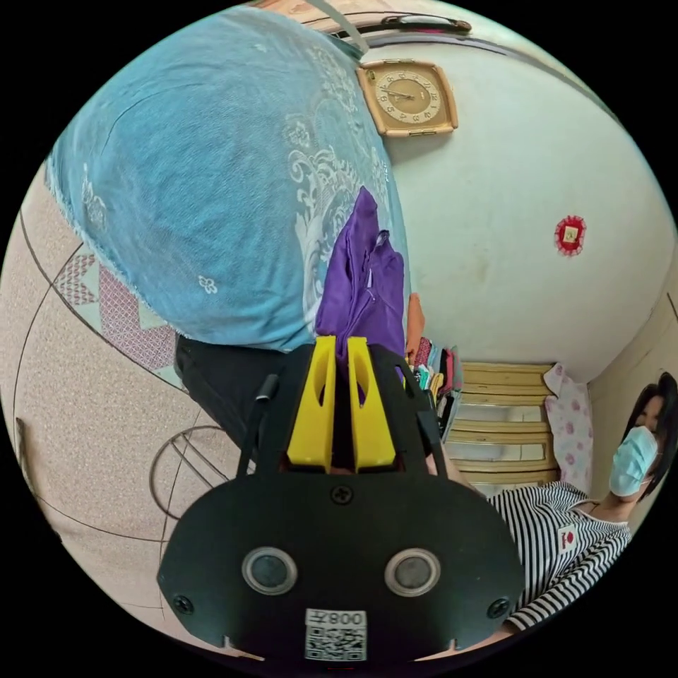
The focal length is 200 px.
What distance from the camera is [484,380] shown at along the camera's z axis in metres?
1.740

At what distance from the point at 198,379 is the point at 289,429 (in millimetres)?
342

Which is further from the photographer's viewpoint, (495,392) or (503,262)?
(495,392)

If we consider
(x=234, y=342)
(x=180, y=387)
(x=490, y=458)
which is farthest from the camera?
(x=490, y=458)

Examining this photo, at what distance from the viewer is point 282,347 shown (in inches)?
10.37

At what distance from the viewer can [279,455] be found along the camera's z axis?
61mm

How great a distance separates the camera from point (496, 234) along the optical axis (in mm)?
851

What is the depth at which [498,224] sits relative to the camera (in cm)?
80.0

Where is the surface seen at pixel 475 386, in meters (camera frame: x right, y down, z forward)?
(1.372, 0.435, 1.746)

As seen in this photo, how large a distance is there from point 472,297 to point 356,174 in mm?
1325

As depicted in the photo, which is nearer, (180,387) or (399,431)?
(399,431)

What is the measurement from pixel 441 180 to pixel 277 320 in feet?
3.729

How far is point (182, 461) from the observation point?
52.5cm

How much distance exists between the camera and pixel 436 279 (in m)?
1.284

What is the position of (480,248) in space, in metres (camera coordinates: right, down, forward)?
(0.859, -0.596, 0.969)

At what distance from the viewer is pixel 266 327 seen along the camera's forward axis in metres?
0.220

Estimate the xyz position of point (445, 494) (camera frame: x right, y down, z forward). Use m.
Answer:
(0.031, 0.045, 0.044)

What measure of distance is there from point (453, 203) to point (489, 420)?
6.176ft

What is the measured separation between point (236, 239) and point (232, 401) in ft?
0.721

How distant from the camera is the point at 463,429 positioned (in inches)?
63.44

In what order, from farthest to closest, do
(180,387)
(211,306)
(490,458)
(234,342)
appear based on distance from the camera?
(490,458)
(180,387)
(234,342)
(211,306)

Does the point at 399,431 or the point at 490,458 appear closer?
the point at 399,431

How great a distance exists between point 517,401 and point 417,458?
229.1 centimetres
